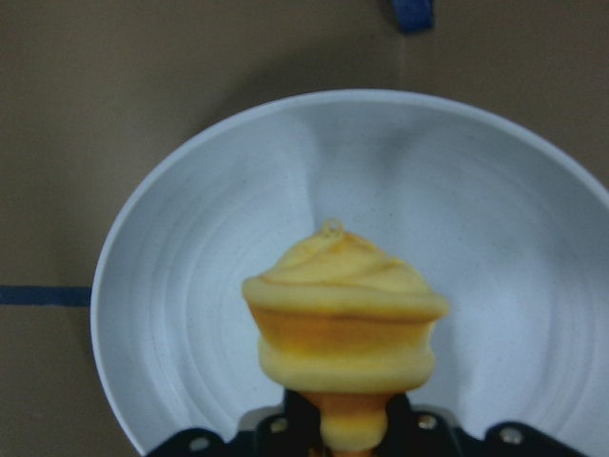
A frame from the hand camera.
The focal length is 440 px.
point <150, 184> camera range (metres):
0.17
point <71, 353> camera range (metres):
0.21
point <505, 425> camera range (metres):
0.11
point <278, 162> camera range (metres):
0.16
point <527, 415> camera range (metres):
0.18
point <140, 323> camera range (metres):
0.18
